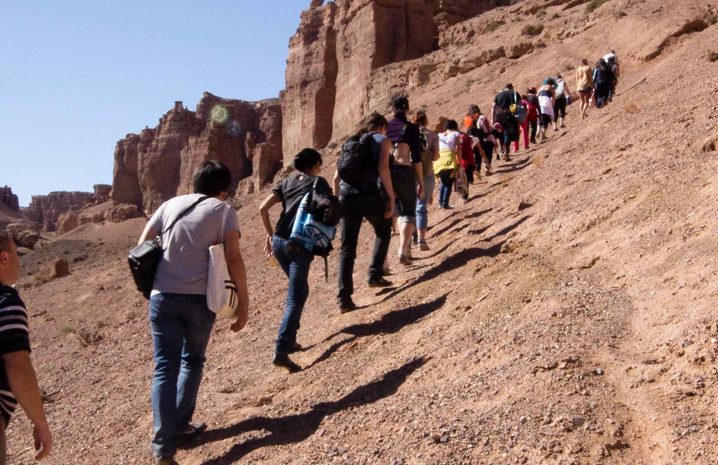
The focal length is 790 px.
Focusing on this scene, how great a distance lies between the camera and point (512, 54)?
34000 millimetres

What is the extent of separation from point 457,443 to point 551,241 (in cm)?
417

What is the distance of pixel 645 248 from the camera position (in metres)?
6.82

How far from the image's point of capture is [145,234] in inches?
236

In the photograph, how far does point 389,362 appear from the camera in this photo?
646cm

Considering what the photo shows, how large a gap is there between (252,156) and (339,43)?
27419 millimetres

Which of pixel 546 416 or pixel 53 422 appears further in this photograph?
pixel 53 422

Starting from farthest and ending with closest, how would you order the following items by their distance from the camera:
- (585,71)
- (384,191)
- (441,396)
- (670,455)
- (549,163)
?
(585,71)
(549,163)
(384,191)
(441,396)
(670,455)

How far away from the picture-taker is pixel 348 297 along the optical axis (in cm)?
845

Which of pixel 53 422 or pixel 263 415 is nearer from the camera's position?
pixel 263 415

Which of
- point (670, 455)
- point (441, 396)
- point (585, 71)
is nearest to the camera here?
point (670, 455)

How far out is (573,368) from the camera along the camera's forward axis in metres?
4.97

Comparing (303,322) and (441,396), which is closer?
(441,396)

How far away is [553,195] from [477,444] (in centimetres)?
654

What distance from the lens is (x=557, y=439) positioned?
4227 millimetres

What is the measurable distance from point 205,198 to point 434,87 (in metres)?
32.8

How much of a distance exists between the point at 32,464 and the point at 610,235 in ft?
18.5

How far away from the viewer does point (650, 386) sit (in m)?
4.63

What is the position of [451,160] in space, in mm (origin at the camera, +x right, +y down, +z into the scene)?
(1468, -1144, 12352)

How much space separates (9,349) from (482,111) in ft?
81.9

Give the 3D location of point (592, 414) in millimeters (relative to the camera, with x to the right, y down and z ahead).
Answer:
(1311, 1016, 4398)

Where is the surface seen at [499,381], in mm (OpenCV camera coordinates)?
(925, 969, 5155)

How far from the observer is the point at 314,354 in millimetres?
7535
